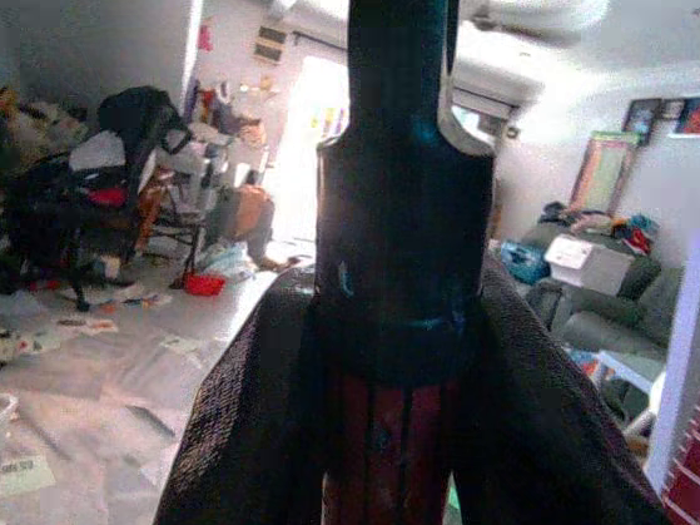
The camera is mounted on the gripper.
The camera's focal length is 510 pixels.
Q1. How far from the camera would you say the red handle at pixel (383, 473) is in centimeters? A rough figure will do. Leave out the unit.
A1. 7

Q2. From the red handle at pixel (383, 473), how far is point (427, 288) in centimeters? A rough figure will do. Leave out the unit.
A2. 3

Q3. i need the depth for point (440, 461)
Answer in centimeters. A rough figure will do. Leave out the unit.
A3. 7

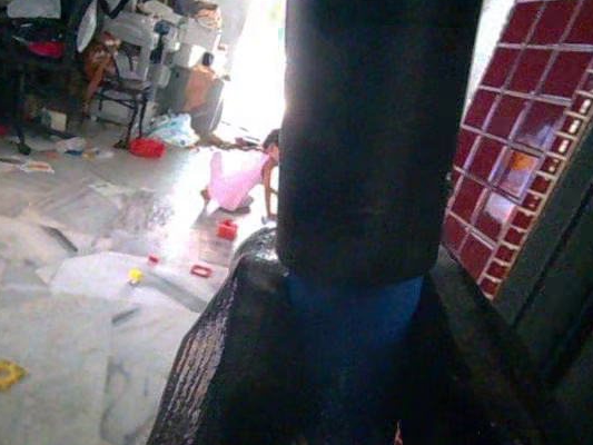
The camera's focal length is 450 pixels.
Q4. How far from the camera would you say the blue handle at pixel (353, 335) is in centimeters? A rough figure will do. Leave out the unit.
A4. 7

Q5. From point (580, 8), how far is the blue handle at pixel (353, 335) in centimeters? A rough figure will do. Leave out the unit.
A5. 45

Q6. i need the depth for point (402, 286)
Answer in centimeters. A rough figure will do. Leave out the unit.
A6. 6

